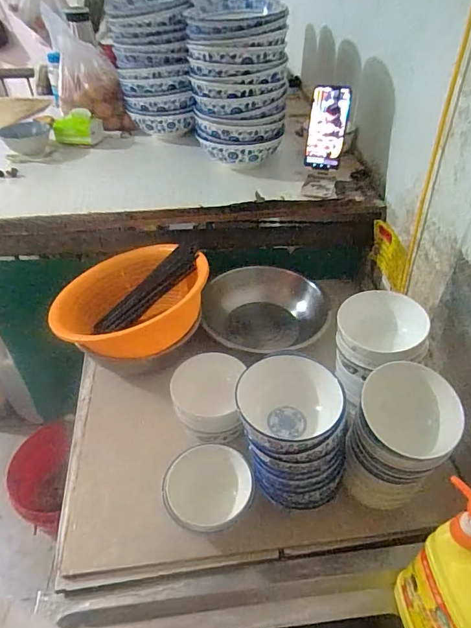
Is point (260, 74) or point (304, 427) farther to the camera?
point (260, 74)

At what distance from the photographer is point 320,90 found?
2.841 feet

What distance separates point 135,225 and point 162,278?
0.474 ft

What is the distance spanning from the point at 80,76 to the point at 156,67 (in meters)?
0.266

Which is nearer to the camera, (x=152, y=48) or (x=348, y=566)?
(x=348, y=566)

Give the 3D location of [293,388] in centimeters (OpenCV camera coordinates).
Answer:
(7.6, 9.6, 53.9)

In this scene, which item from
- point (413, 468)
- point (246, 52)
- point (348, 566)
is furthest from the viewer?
point (246, 52)

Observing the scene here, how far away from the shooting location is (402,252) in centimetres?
82.9

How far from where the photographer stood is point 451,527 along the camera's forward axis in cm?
44.1

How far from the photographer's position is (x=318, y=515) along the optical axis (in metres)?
0.606

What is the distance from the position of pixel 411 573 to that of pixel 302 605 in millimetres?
153

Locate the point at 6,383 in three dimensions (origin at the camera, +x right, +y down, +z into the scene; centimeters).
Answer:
(-79.5, 24.4, 149.1)

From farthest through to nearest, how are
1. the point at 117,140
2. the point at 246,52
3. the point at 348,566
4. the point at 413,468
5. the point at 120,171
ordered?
1. the point at 117,140
2. the point at 120,171
3. the point at 246,52
4. the point at 348,566
5. the point at 413,468

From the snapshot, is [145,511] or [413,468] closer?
[413,468]

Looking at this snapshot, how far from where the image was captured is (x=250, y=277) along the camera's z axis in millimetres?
956

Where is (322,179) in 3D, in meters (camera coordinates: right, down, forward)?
(0.196, -0.300, 0.937)

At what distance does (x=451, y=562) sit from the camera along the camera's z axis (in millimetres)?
423

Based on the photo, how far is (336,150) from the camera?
888 mm

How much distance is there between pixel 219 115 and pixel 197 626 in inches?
35.56

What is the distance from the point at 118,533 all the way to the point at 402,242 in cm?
70.2

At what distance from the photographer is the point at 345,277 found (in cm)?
102.0

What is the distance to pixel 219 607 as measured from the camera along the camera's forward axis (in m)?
0.555

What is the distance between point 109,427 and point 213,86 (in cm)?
69.8
